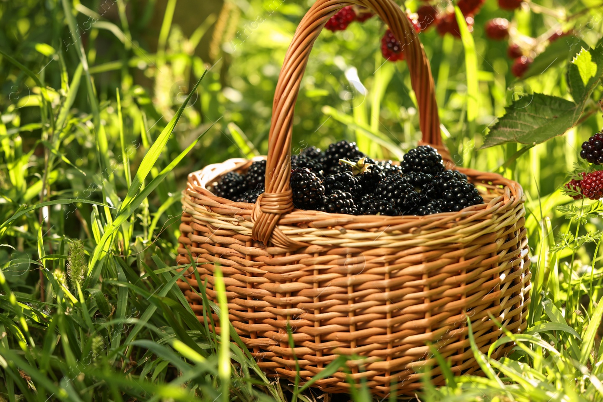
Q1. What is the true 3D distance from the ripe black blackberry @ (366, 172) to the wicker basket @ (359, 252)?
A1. 91 mm

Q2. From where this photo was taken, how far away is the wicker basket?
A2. 331 mm

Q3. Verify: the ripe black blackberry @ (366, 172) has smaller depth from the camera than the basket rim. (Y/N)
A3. N

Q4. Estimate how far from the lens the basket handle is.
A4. 340 mm

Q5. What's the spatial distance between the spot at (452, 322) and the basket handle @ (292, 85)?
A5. 154 mm

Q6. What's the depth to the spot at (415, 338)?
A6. 333 mm

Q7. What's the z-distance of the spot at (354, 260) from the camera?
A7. 330 mm

